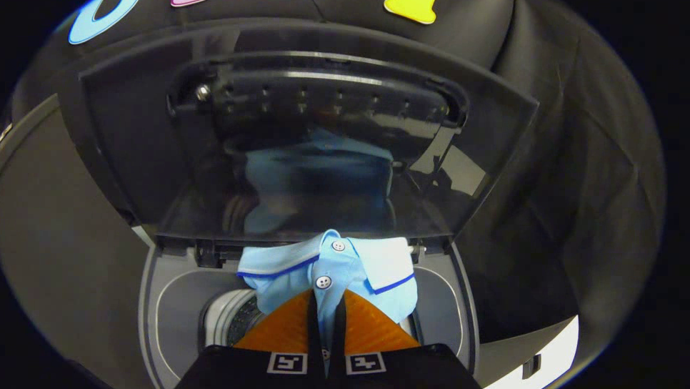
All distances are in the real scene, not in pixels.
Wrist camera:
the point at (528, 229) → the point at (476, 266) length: 0.27 m
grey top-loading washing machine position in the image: (171, 304)
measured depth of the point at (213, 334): 0.21 m
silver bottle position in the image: not in this picture
